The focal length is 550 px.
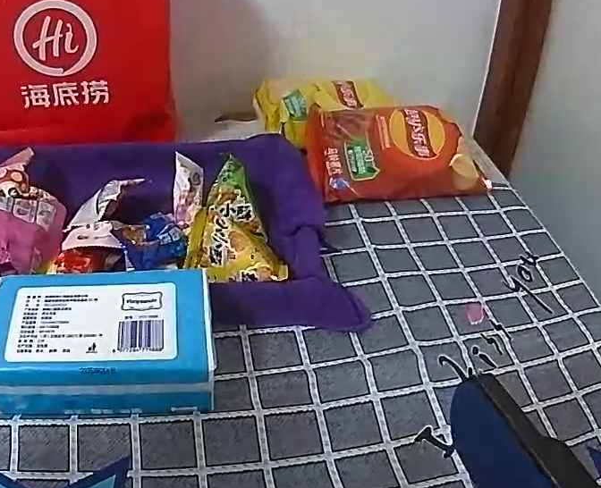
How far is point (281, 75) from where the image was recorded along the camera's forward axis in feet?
2.27

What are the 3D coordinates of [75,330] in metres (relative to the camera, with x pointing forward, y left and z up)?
(0.338, 0.146, -0.058)

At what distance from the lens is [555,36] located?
0.66 m

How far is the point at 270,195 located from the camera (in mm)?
550

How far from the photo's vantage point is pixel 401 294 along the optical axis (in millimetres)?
469

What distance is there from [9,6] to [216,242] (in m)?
0.31

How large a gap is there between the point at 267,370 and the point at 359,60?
18.37 inches

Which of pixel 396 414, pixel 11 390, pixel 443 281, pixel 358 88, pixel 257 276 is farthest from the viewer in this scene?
pixel 358 88

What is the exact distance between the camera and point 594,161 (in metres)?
0.63

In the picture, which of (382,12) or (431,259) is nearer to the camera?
(431,259)

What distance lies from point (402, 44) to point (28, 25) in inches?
18.80

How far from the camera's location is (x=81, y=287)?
36.4cm

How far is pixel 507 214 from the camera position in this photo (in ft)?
1.89

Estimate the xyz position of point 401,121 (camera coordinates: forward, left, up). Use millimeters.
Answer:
(573, -109, 129)

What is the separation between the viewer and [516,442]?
90mm

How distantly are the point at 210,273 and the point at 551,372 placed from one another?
0.968ft

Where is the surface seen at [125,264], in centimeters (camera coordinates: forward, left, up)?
(44.0, 14.4, -1.7)

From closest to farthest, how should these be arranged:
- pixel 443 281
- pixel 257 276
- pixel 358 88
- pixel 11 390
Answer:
pixel 11 390 → pixel 257 276 → pixel 443 281 → pixel 358 88

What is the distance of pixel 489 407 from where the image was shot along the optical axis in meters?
0.10

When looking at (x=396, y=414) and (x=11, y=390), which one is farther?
(x=396, y=414)

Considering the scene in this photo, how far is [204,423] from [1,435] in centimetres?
14.4

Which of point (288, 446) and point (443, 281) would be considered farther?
point (443, 281)

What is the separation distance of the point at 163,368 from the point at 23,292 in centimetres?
12.0
